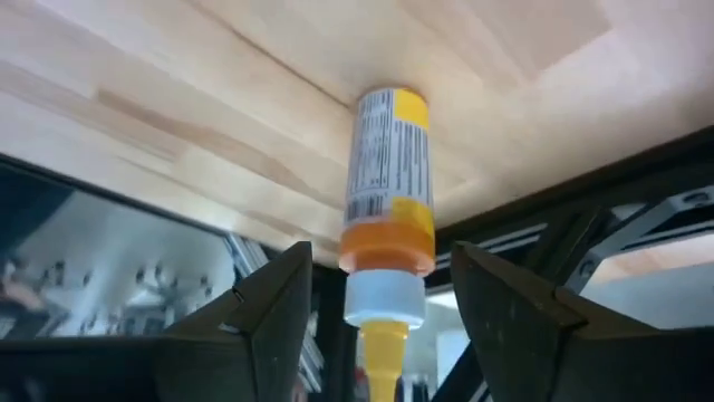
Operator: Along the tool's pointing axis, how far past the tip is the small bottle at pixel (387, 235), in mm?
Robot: approx. 14 mm
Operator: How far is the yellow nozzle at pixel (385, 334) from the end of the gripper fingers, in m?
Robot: approx. 0.024 m
